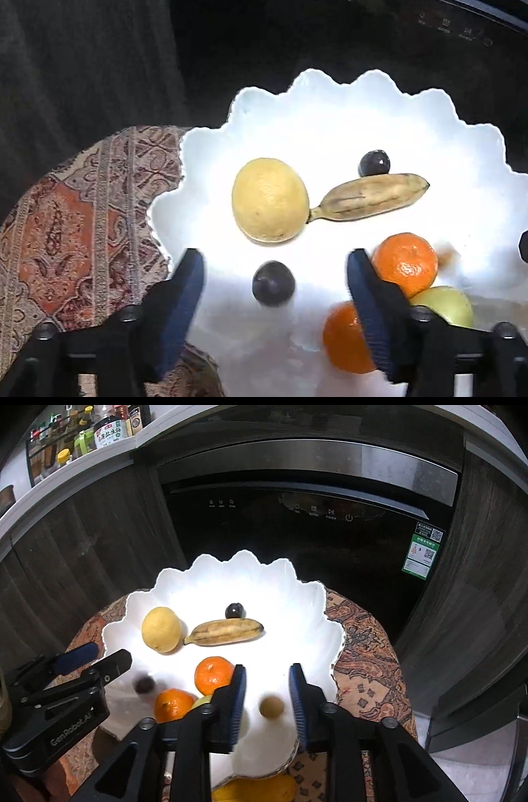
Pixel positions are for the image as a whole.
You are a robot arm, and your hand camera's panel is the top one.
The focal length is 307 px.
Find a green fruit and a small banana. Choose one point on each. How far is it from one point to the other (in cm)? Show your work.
Green fruit: at (445, 306), depth ≈ 14.5 cm
Small banana: at (371, 197), depth ≈ 22.3 cm
Gap in the image plane ≈ 6.4 cm
Depth gap = 22.3 - 14.5 = 7.8 cm
Straight-line distance = √(gap in the image plane² + depth gap²) = √(6.4² + 7.8²) = 10.1 cm
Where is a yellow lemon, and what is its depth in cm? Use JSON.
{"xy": [271, 198], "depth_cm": 19.3}
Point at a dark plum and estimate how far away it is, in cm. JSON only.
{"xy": [273, 282], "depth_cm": 18.5}
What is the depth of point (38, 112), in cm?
30.6
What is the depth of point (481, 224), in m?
0.216
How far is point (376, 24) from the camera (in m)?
0.319
